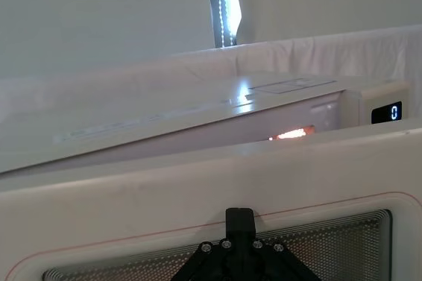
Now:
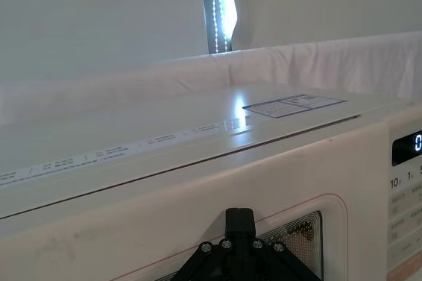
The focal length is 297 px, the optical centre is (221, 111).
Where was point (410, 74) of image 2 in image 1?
[402, 65]
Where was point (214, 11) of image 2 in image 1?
[220, 10]
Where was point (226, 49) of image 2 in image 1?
[231, 44]
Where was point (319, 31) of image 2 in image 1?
[317, 27]
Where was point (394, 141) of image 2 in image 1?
[373, 111]
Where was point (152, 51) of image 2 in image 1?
[164, 47]
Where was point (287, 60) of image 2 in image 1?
[287, 53]
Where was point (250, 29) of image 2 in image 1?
[253, 26]
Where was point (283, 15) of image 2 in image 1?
[284, 12]
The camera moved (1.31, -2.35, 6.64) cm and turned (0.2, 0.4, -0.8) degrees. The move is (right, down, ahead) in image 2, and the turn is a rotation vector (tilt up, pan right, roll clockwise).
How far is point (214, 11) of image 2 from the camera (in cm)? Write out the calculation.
In image 1: (220, 10)
Lens distortion: small
Corrected for the turn = (220, 10) rotated by (-0.2, -0.4, 0.8) degrees = (219, 11)
Shift in x = 219 - 214 = 5 px, too small to triangulate
Estimated depth: about 74.4 cm
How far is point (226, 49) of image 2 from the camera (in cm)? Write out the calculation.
In image 1: (231, 44)
Lens distortion: small
Corrected for the turn = (231, 44) rotated by (-0.2, -0.4, 0.8) degrees = (230, 45)
Shift in x = 230 - 226 = 4 px, too small to triangulate
Estimated depth: about 76.9 cm
